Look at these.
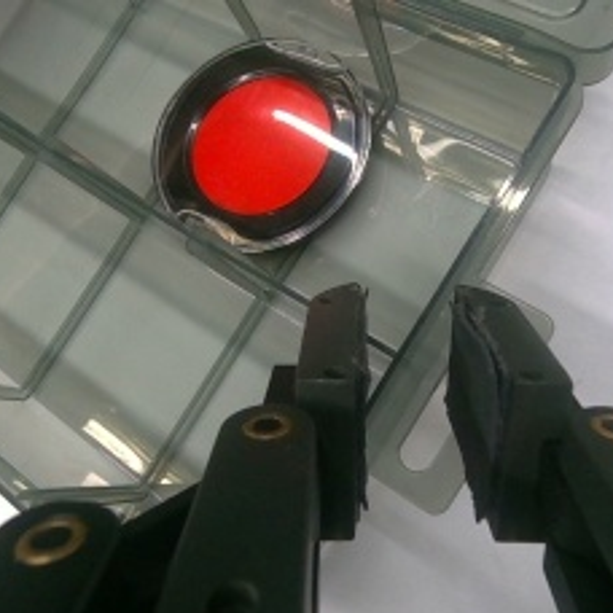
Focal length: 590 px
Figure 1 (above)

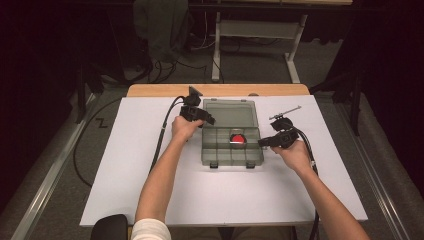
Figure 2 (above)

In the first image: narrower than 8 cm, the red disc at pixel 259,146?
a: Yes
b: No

a

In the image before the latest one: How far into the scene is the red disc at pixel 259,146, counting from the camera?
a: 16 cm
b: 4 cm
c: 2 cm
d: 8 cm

a

